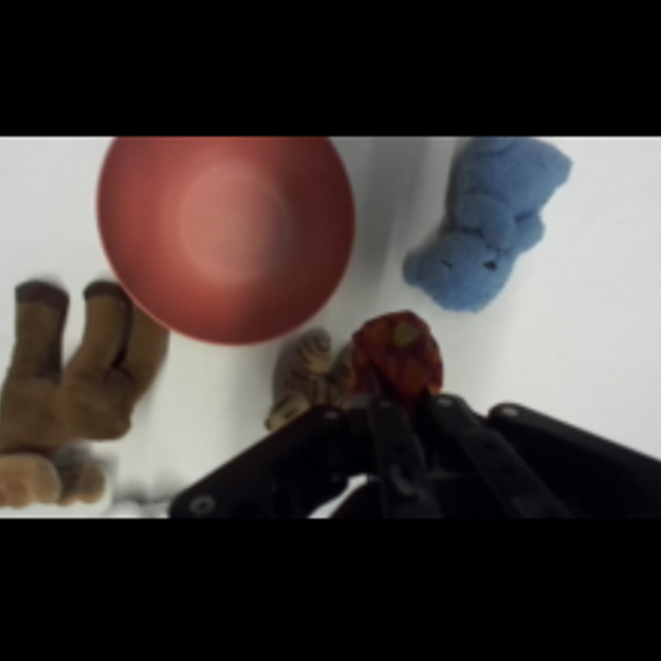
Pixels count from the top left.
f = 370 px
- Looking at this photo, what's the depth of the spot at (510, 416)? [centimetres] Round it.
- 11 cm.
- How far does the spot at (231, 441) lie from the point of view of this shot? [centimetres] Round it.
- 36 cm.
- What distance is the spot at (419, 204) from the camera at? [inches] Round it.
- 13 in.
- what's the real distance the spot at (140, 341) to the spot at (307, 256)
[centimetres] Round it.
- 15 cm.
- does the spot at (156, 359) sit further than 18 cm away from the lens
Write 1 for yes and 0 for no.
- 1
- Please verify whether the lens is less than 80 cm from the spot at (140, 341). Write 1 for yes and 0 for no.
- 1
